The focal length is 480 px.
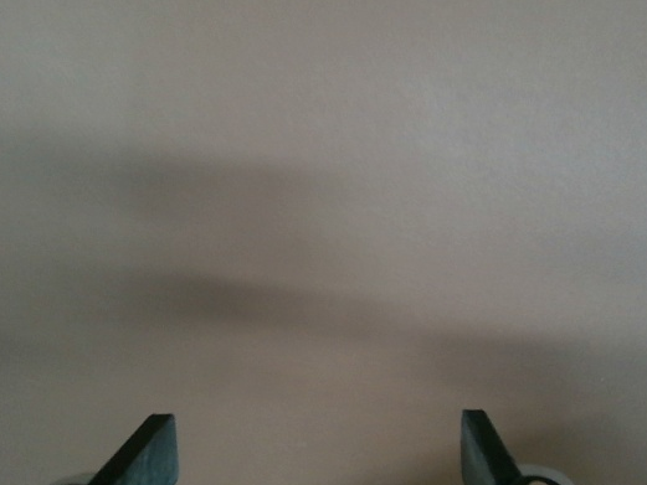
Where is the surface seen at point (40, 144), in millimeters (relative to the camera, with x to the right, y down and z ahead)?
(-166, -58, 290)

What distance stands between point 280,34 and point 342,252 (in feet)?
0.440

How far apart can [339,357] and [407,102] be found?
0.168 m

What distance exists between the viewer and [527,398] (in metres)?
0.323

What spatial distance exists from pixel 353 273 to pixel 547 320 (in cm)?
13.4

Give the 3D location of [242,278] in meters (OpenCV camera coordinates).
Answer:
(-0.050, 0.023, 0.306)

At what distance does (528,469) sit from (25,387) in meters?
0.345

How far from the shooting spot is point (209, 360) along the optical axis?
0.317 meters

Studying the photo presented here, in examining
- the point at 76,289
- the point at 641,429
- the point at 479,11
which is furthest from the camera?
the point at 641,429

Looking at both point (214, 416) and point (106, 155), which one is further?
point (214, 416)

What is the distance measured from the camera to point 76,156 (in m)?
0.292

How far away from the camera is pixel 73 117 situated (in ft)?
0.943

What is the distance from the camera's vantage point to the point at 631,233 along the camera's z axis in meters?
0.300

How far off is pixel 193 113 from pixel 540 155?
213 millimetres

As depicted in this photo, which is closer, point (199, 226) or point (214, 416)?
point (199, 226)

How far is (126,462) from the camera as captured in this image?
0.123 m

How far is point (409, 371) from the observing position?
0.319 metres

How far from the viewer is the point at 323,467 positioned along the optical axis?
0.333 meters

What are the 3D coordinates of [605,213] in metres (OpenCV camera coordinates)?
(0.181, -0.018, 0.298)

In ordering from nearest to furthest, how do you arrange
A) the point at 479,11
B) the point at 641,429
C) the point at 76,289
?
the point at 479,11 < the point at 76,289 < the point at 641,429

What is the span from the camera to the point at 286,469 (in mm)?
333

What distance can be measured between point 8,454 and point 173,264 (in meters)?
0.174
